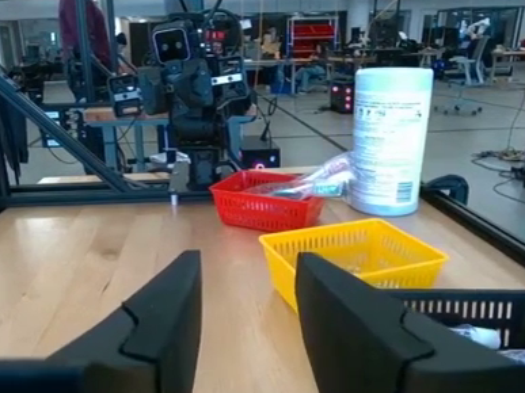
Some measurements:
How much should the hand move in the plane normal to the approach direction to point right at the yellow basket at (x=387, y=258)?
right 18.8 cm, then down 18.4 cm

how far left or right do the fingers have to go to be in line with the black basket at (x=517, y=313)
right 24.0 cm

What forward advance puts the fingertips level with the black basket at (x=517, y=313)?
20.7 cm

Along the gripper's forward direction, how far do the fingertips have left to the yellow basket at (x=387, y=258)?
34.9 cm

